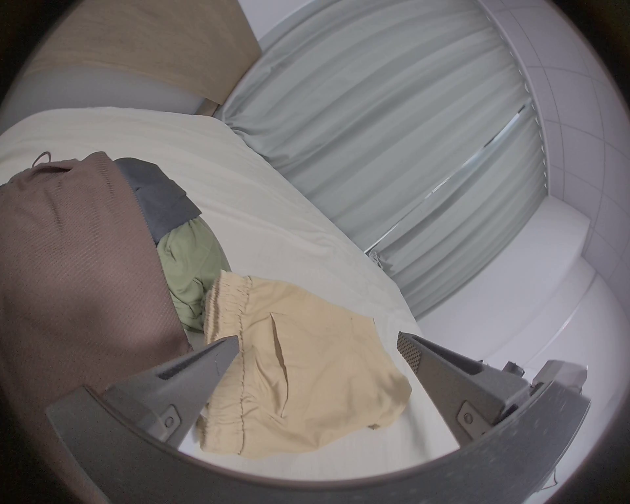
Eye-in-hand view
* **depth reading for the surface at 388,280:** 132 centimetres.
* **the surface at 415,253 observed depth:** 138 centimetres.
* **depth reading for the surface at 249,244:** 32 centimetres.
* **closer: the surface at 226,325 or the surface at 267,258:** The surface at 226,325.
* **camera depth of the surface at 166,251:** 14 centimetres.
* **depth to the surface at 225,189:** 37 centimetres.
